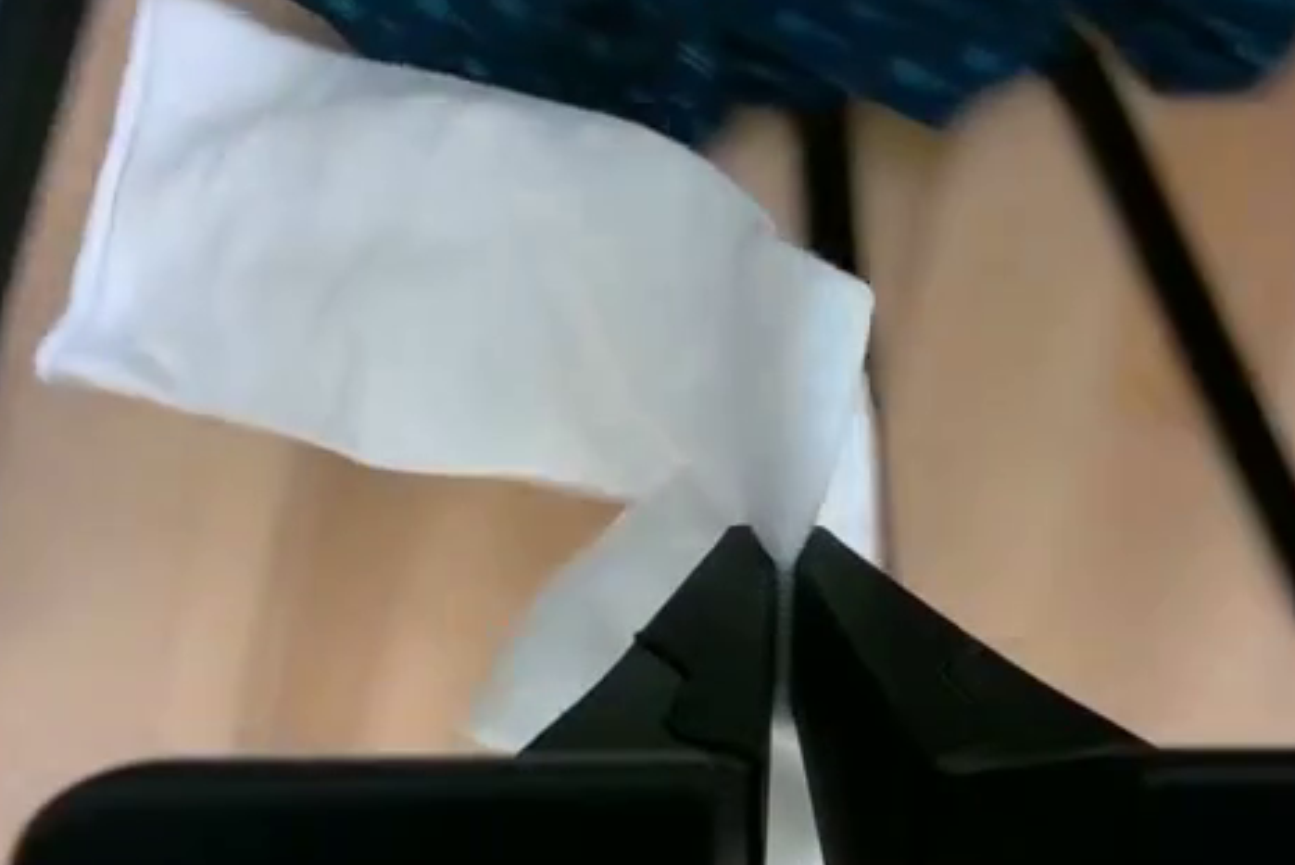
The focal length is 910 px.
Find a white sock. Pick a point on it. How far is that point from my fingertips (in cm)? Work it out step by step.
Where the fingertips would meet: at (796, 582), depth ≈ 10.9 cm
White sock: at (451, 290), depth ≈ 17.0 cm
Forward = object depth − fingertip depth = 17.0 − 10.9 = 6.1 cm
Right of the fingertips ≈ -5.9 cm
Down from the fingertips ≈ -4.4 cm
Distance = √(forward² + right² + down²) = √(6.1² + (-5.9)² + (-4.4)²) = 9.6 cm
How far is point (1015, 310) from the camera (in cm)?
19.4
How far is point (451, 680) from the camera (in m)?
0.188
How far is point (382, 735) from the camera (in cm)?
18.7
